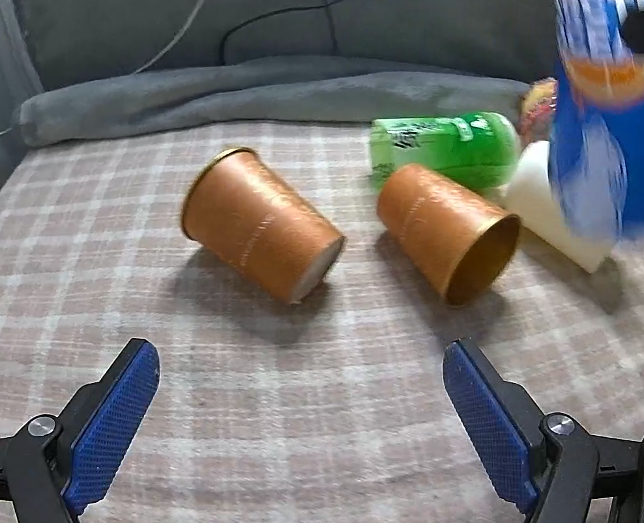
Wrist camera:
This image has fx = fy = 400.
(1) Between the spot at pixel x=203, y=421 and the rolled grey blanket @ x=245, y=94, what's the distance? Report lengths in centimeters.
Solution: 29.8 cm.
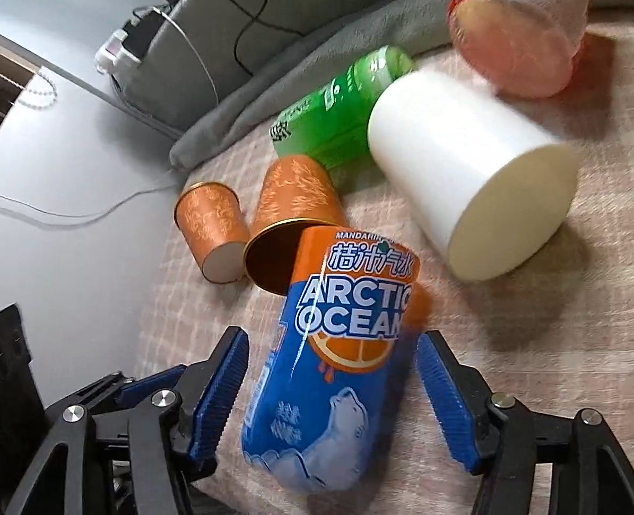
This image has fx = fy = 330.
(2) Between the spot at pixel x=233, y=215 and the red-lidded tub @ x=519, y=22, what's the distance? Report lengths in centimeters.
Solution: 26.8 cm.
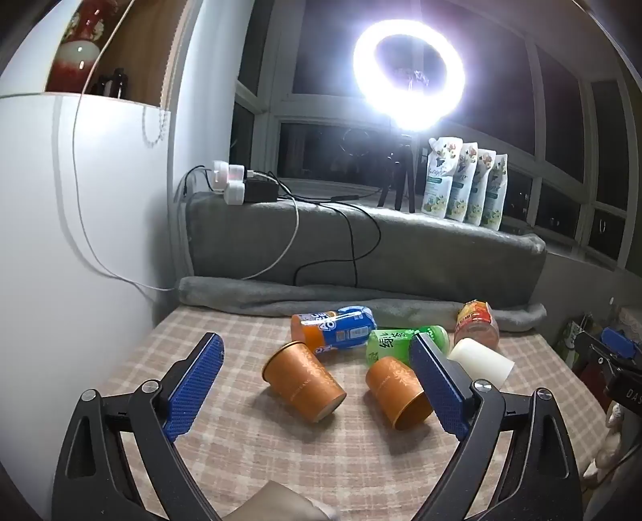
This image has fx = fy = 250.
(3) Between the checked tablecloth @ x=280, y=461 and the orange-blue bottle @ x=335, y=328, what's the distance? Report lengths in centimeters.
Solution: 19.8 cm.
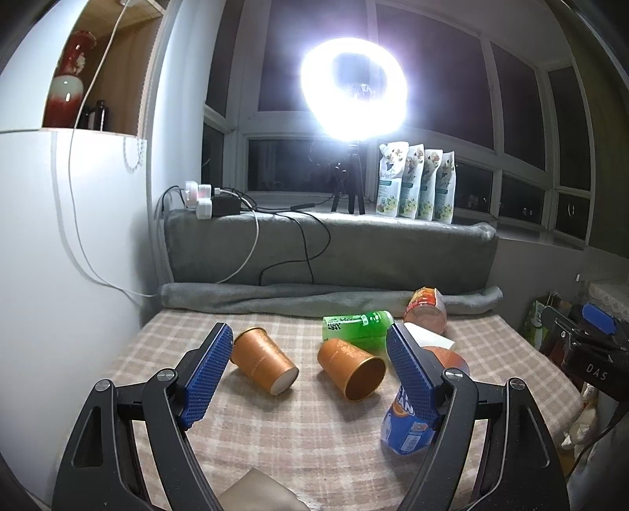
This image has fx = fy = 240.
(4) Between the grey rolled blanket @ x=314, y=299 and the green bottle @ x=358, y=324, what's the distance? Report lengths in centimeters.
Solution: 13.5 cm.
